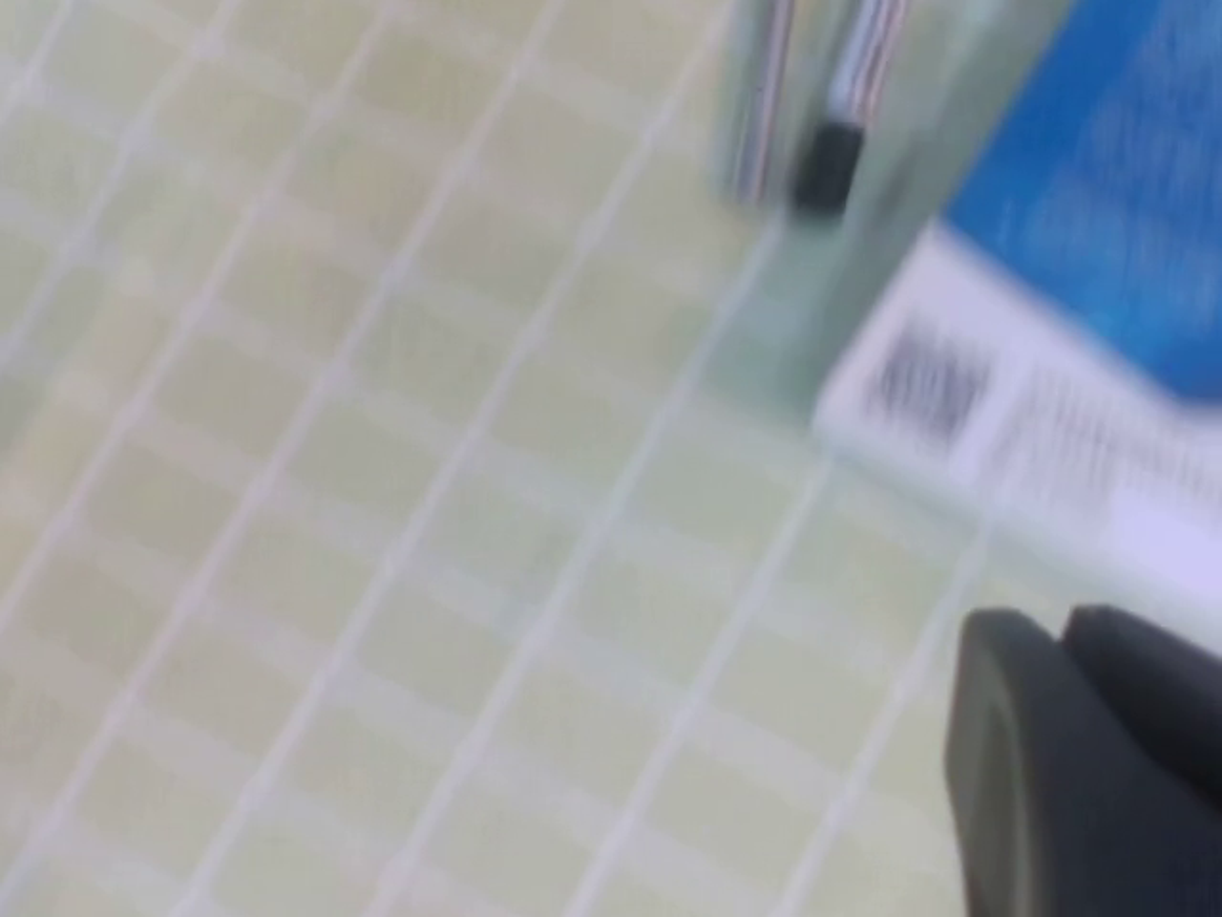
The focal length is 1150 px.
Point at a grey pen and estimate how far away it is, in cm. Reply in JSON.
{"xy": [821, 190], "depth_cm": 33.6}
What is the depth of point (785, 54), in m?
0.356
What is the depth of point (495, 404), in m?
0.343
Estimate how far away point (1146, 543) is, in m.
0.289
